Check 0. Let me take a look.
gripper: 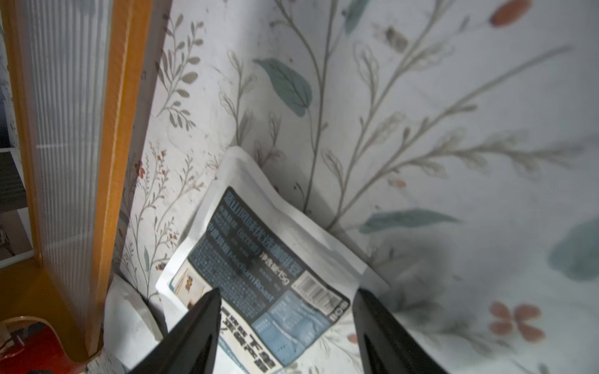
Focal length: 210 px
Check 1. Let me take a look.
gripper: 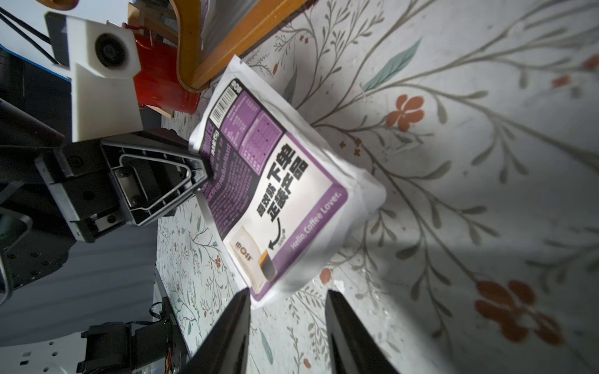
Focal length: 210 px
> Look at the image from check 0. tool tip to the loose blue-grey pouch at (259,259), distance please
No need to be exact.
Measured at the fingertips, my distance to the loose blue-grey pouch at (259,259) is 3 cm.
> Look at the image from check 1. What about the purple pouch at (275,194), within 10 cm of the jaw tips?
yes
